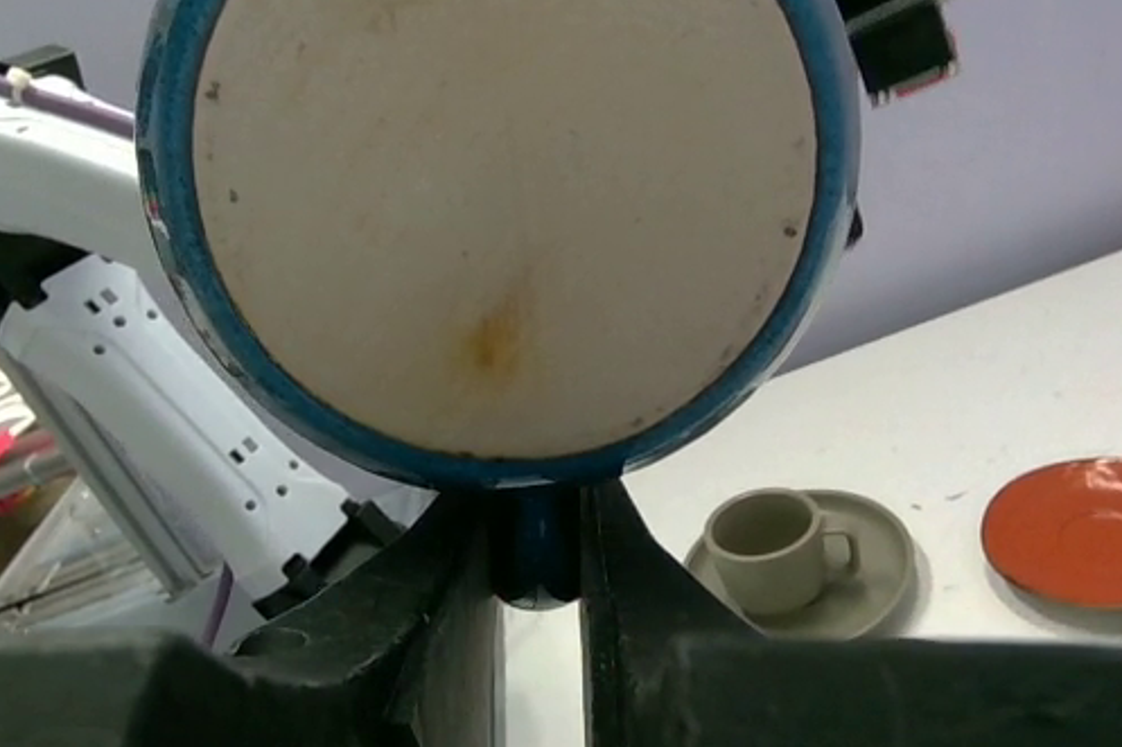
[request] Would a ruler show the small cup as wider than 10 cm? (Y/N)
[reply] N
[request] Checking: how far is the small cup from my camera right now?
[reply] 53.0 cm
[request] Depth estimate for the red-orange plate, please.
[reply] 48.3 cm
